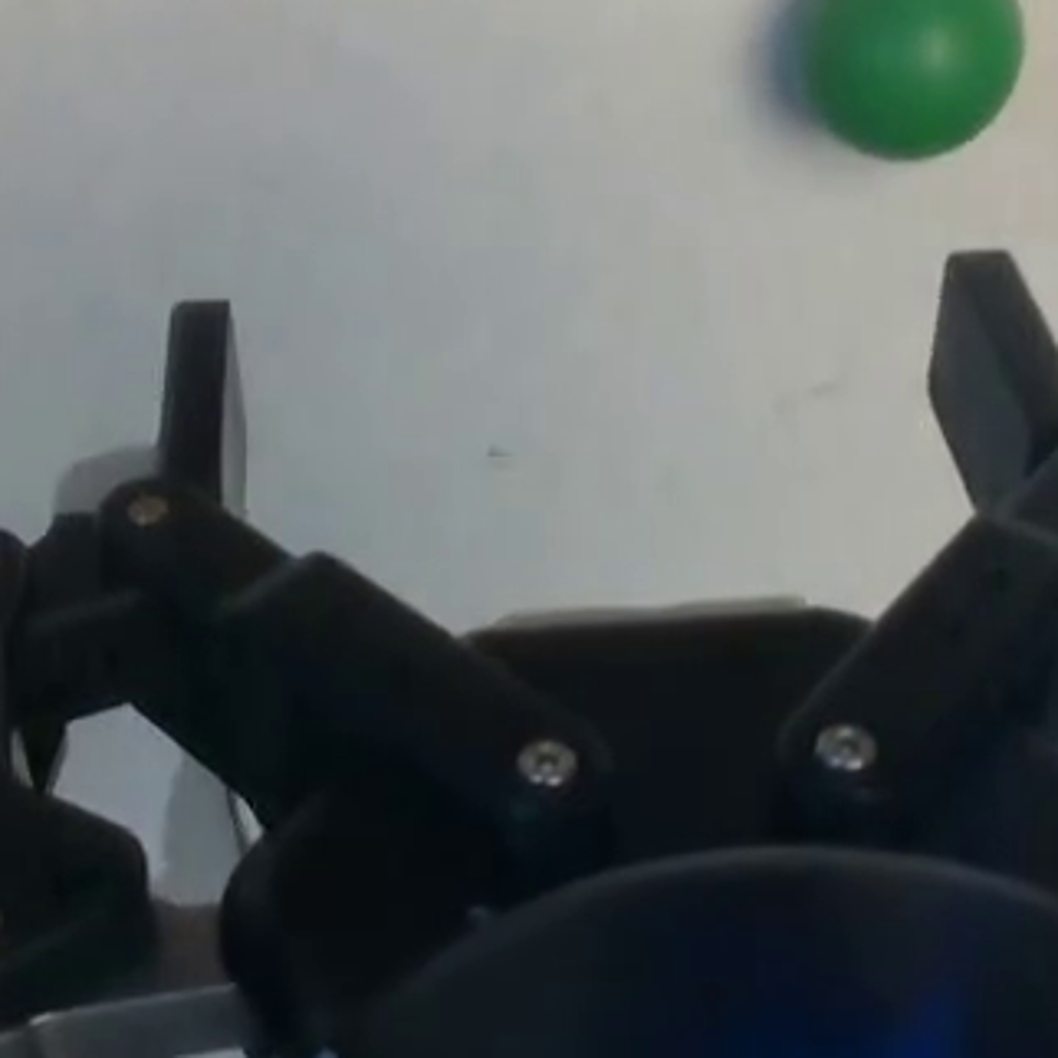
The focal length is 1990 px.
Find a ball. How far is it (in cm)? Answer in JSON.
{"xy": [908, 47], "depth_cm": 38.0}
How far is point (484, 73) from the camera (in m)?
0.423
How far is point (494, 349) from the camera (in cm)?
46.2
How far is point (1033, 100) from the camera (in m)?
0.428
